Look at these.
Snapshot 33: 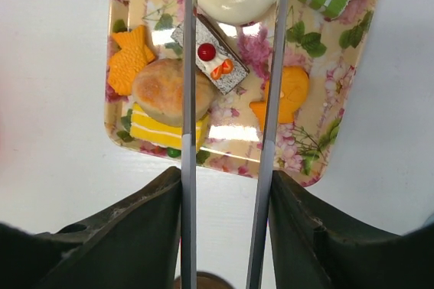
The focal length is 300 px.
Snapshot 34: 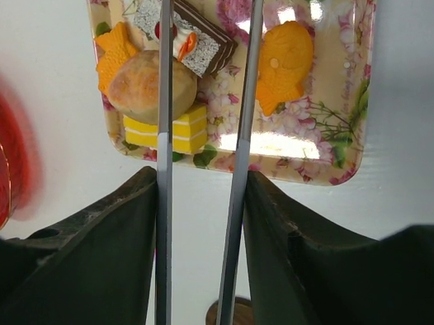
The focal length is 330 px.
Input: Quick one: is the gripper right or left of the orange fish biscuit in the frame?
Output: left
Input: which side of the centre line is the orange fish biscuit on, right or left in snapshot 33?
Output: left
